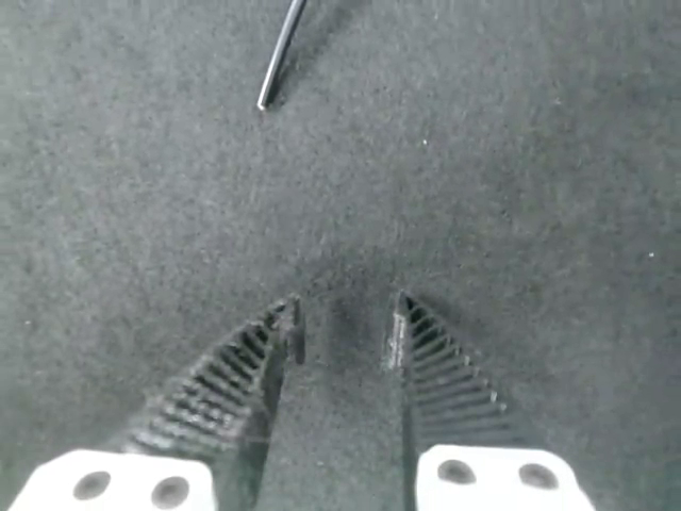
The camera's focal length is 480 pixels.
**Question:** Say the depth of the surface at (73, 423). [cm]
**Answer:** Approximately 14.7 cm

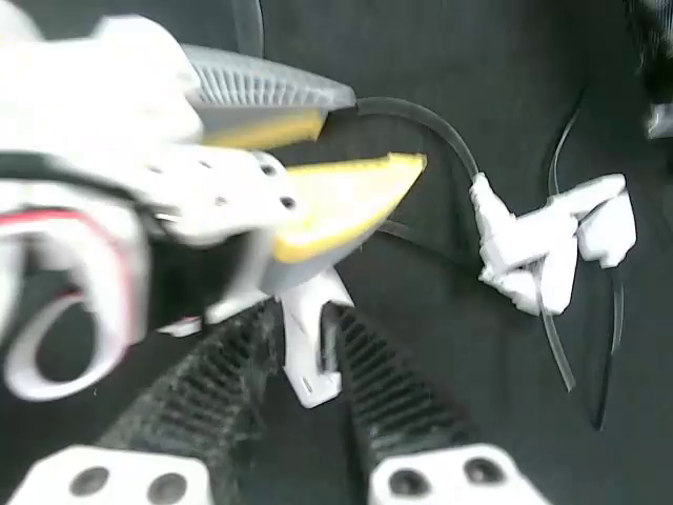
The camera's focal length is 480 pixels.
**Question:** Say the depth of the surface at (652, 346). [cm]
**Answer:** Approximately 38.8 cm

